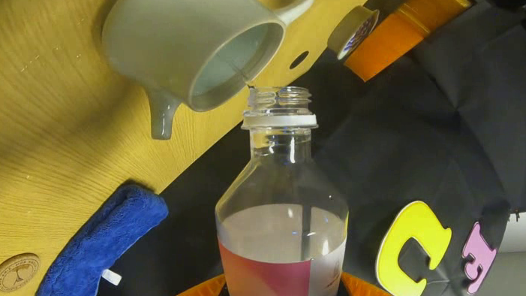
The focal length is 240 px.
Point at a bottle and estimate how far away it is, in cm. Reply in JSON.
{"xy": [281, 206], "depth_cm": 8.0}
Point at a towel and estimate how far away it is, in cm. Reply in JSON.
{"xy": [131, 213], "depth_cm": 28.1}
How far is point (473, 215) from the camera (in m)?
0.60
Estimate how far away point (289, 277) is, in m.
0.08
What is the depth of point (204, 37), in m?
0.07
